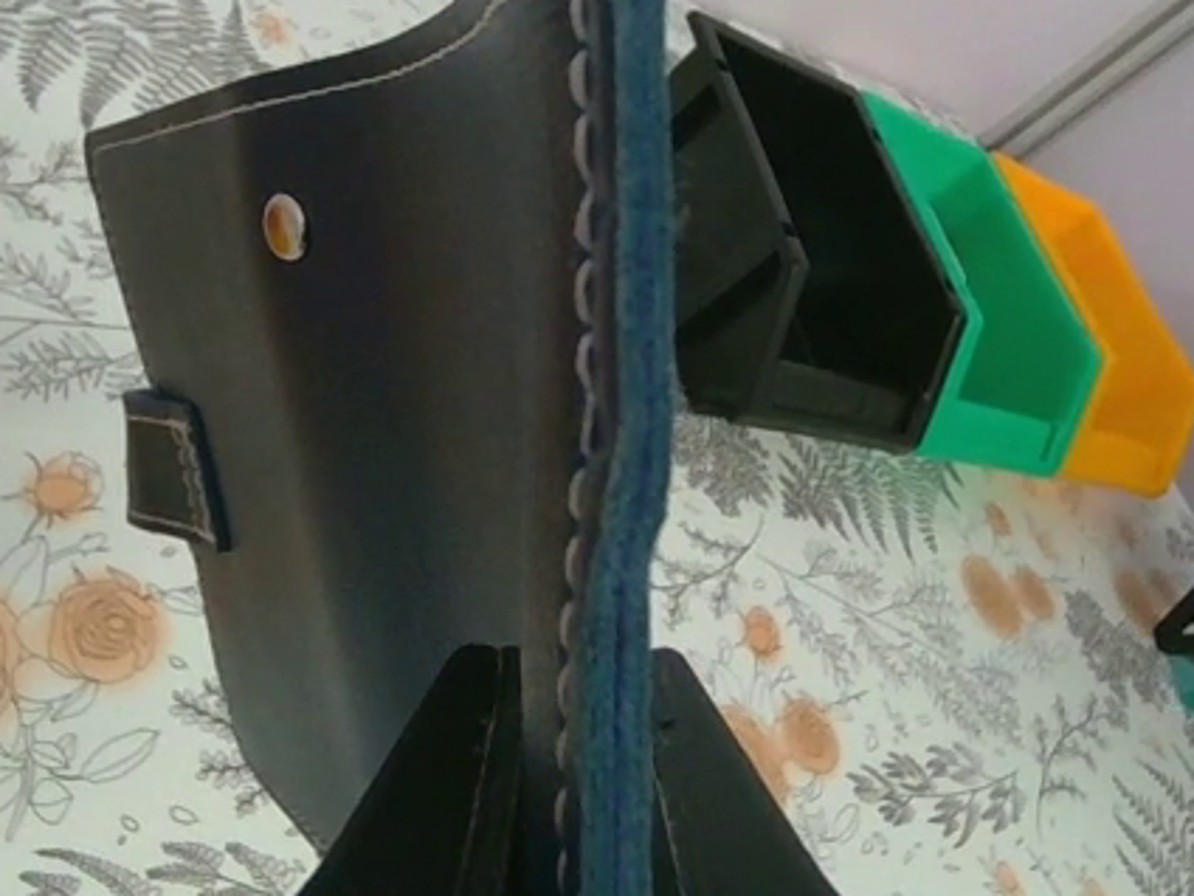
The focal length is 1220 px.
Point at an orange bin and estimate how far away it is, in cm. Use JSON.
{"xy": [1153, 395], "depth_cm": 69.4}
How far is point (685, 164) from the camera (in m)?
0.533
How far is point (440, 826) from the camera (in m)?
0.065
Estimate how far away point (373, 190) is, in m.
0.103
